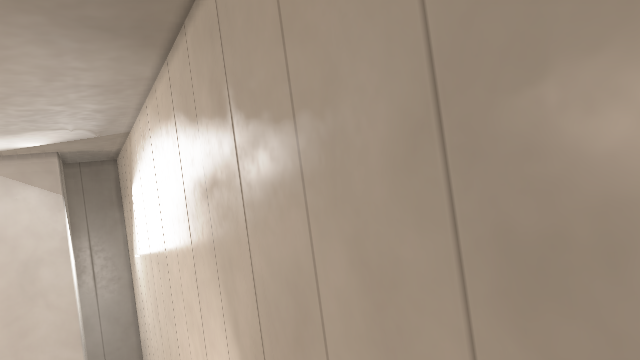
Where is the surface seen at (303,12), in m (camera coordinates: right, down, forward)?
(-0.023, -0.237, 0.604)

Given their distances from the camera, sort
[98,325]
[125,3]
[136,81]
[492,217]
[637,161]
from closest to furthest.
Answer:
[637,161]
[492,217]
[125,3]
[136,81]
[98,325]

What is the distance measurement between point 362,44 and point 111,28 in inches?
37.47

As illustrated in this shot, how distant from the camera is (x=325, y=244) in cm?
62.5

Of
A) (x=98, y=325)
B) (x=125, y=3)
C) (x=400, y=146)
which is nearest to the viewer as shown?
(x=400, y=146)

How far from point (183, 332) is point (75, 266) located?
222.2 cm

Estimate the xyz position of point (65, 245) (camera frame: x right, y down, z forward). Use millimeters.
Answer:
(-1803, 464, 3025)

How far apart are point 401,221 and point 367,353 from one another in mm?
205

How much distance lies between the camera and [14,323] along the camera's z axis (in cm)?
285.0

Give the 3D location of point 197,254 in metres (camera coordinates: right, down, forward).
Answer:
(-0.398, 0.242, 1.389)

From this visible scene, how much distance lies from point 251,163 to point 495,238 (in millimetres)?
577

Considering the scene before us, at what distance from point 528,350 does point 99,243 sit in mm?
4068

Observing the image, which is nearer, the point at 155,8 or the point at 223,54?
the point at 223,54

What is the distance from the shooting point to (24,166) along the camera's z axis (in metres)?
2.947

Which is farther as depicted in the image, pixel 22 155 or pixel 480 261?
pixel 22 155

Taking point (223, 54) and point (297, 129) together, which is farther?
point (223, 54)

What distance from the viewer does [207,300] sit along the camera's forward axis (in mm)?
1338

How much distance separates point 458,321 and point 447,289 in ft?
0.101

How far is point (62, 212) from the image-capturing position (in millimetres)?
3032

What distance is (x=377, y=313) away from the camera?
0.528 meters

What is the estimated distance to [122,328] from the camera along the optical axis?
3.821m

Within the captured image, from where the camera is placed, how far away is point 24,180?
2.940 meters

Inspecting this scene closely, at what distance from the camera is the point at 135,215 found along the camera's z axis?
3005 mm
